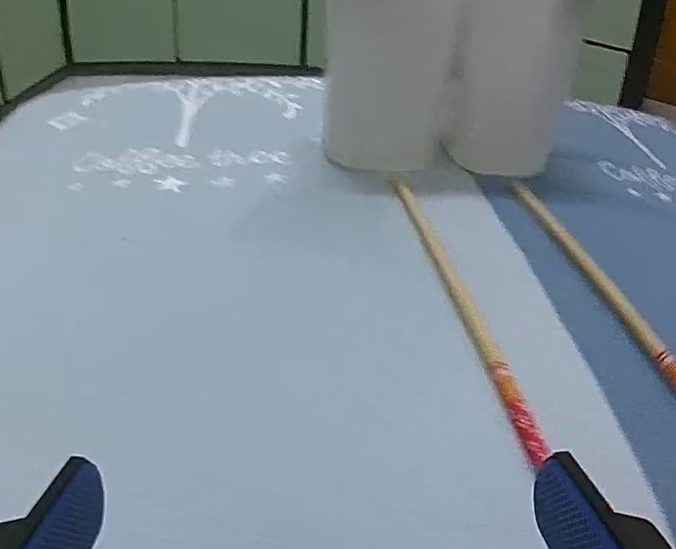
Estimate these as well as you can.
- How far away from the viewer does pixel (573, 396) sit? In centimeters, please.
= 20.4
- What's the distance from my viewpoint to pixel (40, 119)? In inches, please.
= 14.9
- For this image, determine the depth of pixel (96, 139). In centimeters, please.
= 35.2
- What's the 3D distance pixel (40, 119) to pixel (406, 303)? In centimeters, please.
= 31.2
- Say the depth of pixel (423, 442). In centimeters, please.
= 18.5
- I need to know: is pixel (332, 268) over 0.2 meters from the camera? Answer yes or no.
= Yes.
